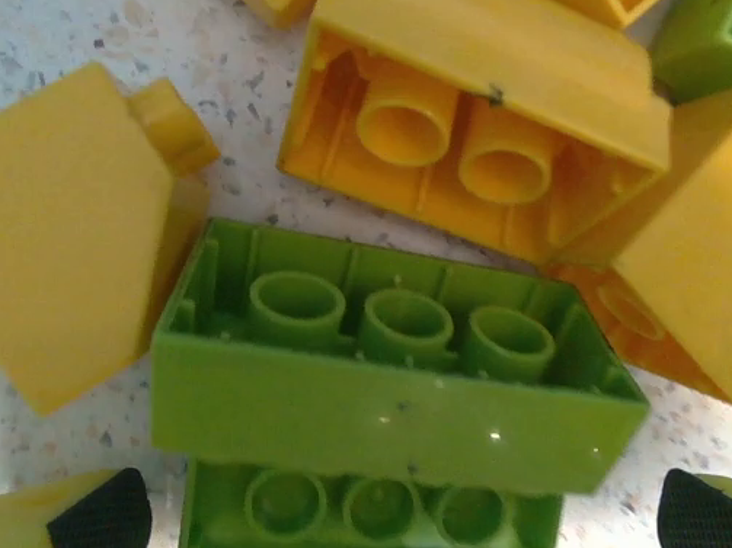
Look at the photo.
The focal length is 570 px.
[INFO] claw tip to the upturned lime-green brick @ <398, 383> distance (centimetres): 3.3
